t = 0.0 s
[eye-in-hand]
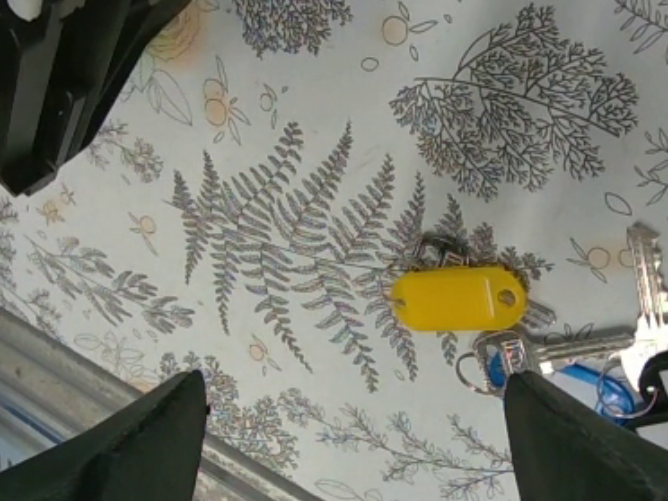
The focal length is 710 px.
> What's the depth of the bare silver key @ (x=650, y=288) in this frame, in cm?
The depth is 20.5 centimeters.
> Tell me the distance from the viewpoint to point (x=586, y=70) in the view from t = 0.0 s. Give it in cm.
Roughly 19.9 centimeters from the viewpoint.
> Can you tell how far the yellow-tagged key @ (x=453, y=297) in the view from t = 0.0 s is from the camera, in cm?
It's 23.5 centimeters away.
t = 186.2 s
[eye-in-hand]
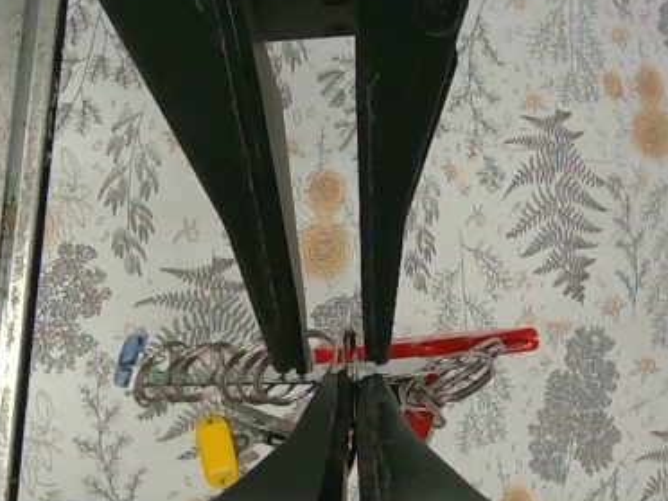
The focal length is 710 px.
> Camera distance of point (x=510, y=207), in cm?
I'd say 54.5 centimeters.
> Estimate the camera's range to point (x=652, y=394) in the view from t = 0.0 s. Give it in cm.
Estimated at 21.0 centimeters.
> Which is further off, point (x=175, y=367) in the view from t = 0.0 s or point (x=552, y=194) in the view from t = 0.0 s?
My answer is point (x=175, y=367) in the view from t = 0.0 s.
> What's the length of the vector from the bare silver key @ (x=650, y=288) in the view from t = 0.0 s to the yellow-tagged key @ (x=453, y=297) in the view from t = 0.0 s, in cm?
That's roughly 6.2 centimeters.
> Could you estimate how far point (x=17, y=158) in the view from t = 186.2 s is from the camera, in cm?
Depth: 43.7 centimeters.
